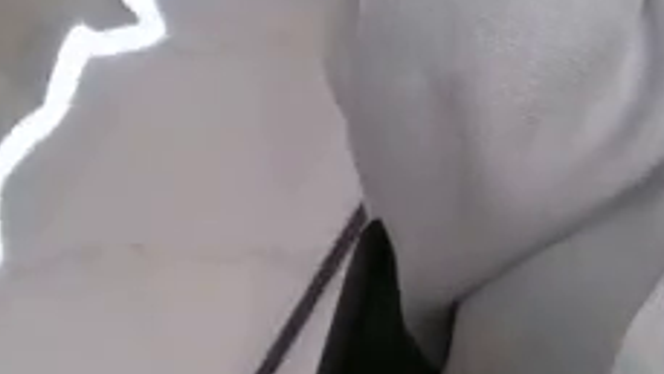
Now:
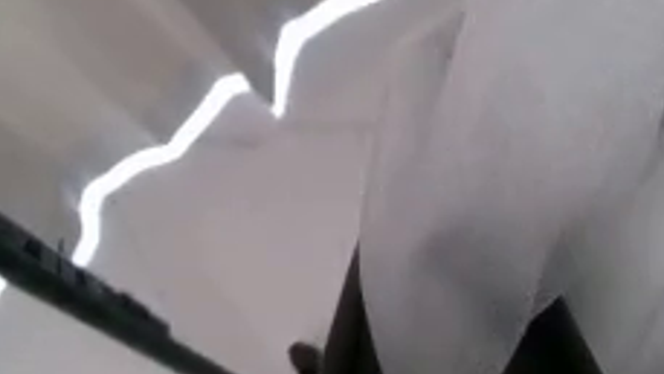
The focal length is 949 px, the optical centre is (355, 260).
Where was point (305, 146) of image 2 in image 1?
[37, 286]
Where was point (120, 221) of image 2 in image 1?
out of view
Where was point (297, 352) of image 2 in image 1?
out of view
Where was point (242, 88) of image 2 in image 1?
out of view
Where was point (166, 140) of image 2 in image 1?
out of view
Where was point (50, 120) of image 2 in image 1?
out of view
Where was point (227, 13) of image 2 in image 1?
out of view
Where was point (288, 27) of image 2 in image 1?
out of view
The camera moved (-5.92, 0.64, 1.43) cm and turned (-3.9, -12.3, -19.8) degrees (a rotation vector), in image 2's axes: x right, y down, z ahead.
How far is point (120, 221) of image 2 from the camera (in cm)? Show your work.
Match in image 1: out of view, so can't triangulate
Estimated depth ≈ 148.8 cm
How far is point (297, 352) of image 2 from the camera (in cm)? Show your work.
Match in image 1: out of view, so can't triangulate
Estimated depth ≈ 121.7 cm
